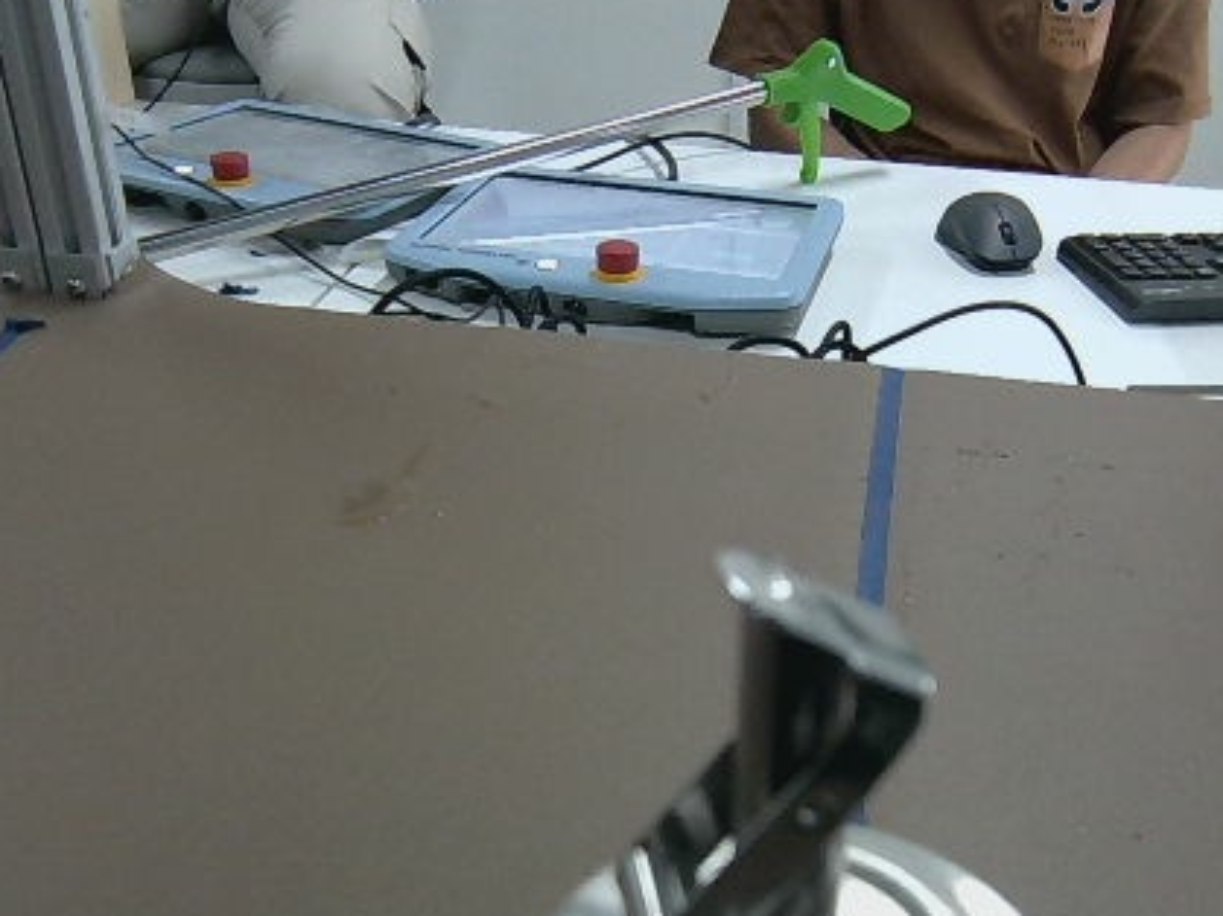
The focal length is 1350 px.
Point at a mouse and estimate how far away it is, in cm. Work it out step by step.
Pixel: (985, 229)
Edge pixels: (935, 233), (1037, 233)
Size in the image = 1037 − 935 = 102 px
Physical size ≈ 7.9 cm
Depth = focal length × physical size / size in the image = 1350 × 7.9 / 102 = 104.6 cm
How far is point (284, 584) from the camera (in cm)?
46.5
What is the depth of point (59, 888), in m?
0.347
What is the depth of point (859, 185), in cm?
118.3
